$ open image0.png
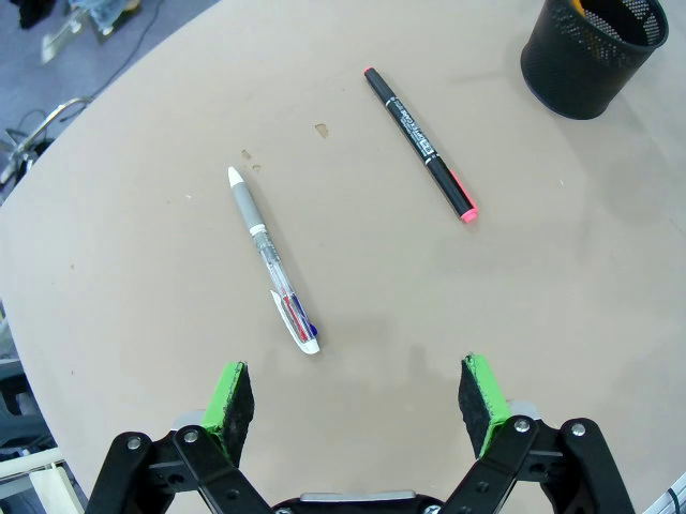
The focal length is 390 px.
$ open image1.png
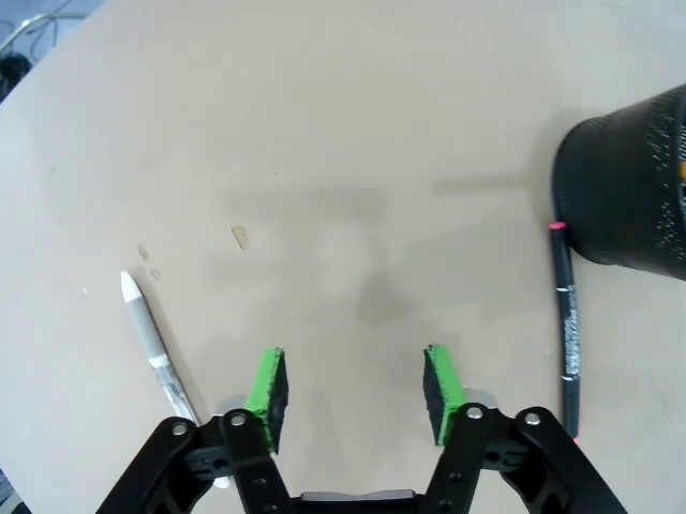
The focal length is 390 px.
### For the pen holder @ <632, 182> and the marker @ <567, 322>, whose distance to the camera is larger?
the marker

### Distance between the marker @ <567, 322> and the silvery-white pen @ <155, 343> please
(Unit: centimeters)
~22.2 cm

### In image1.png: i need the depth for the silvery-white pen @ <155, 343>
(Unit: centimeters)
~19.4 cm

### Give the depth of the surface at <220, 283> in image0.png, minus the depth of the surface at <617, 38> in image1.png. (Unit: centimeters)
10.7 cm

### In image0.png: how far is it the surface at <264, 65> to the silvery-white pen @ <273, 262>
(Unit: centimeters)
~16.0 cm

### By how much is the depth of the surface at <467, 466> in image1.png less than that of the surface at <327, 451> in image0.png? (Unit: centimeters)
15.8 cm

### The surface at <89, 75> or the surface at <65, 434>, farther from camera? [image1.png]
the surface at <65, 434>

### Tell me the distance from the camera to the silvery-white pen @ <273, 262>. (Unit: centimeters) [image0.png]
~25.3 cm

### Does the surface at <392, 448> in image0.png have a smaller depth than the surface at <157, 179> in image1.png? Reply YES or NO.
NO

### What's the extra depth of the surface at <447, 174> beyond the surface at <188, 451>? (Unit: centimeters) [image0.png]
~14.6 cm

